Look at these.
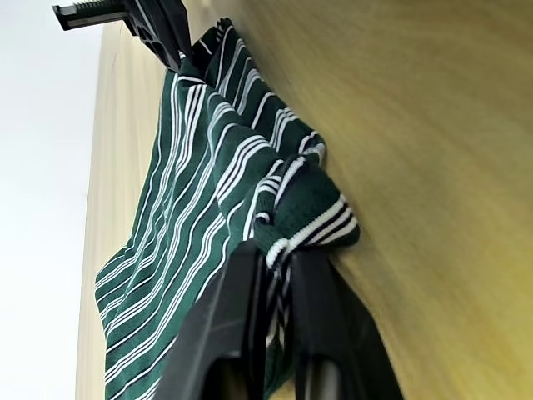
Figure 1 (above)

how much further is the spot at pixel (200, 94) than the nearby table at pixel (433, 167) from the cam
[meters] About 0.095 m.
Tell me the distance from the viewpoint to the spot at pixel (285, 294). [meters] About 0.074 m.
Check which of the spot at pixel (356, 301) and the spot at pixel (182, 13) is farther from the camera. The spot at pixel (182, 13).
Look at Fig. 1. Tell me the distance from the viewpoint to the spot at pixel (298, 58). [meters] About 0.125 m.
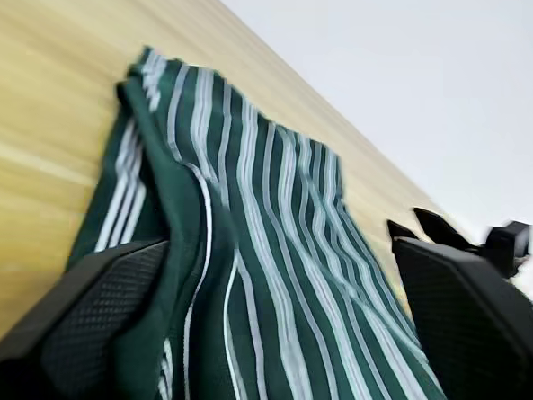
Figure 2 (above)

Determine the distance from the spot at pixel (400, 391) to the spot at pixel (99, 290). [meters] About 0.199 m.
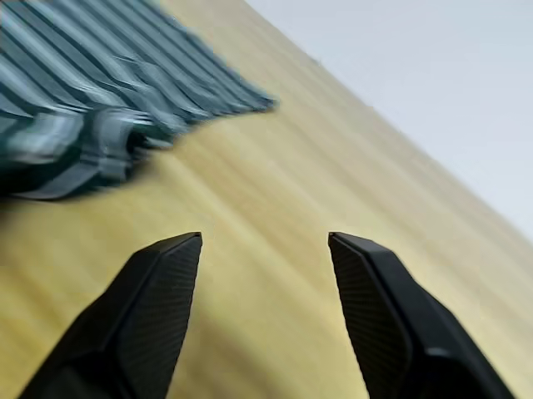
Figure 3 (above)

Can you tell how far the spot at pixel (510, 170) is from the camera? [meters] About 0.512 m.
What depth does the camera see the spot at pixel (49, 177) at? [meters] About 0.114 m.
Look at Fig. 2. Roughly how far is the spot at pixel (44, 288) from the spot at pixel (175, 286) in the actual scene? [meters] About 0.040 m.
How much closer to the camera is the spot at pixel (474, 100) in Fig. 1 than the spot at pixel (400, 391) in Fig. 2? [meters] 0.105 m.
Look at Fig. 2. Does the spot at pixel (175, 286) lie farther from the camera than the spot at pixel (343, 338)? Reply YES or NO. NO.
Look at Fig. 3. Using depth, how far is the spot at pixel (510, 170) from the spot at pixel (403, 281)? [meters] About 0.658 m.
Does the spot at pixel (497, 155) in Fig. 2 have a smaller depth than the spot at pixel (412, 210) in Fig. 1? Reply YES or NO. NO.
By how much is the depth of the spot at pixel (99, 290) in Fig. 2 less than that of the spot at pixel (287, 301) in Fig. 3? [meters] 0.082 m.
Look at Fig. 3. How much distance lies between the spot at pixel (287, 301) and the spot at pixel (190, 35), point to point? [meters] About 0.363 m.
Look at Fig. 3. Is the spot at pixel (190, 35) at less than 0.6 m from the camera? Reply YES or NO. YES.
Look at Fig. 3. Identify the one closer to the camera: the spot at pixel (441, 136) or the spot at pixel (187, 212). The spot at pixel (187, 212).
